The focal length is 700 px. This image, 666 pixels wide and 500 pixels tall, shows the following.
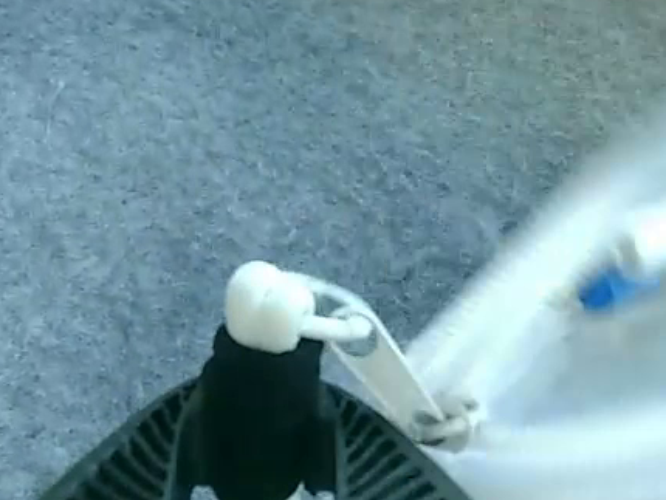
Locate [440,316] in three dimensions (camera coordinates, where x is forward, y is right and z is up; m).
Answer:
(0.274, 0.042, -0.026)

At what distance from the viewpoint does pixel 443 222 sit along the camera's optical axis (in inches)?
11.79

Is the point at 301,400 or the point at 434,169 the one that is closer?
the point at 301,400

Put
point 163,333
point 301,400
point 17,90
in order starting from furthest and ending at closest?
point 17,90, point 163,333, point 301,400

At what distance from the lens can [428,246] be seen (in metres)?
0.29

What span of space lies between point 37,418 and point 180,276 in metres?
0.07

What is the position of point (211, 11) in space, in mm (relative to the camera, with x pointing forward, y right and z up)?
(348, -60, 118)

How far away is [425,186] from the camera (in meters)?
0.31

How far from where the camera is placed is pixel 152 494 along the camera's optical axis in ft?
0.31

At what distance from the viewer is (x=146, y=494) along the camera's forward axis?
3.67 inches

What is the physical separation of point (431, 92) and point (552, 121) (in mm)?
59

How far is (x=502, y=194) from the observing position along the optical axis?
0.31 m

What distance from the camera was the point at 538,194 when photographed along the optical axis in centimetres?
31.3

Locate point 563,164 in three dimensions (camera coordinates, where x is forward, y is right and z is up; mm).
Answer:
(324, 105, 39)

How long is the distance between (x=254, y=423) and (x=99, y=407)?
148mm

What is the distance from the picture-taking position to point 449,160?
0.32m

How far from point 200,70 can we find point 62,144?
74 millimetres

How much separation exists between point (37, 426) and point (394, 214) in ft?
0.53

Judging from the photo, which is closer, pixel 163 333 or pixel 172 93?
pixel 163 333

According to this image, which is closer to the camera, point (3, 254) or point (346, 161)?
point (3, 254)

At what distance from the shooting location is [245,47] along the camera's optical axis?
1.110 ft

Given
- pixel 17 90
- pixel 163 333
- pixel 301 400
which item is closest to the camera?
pixel 301 400

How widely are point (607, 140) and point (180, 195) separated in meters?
0.20
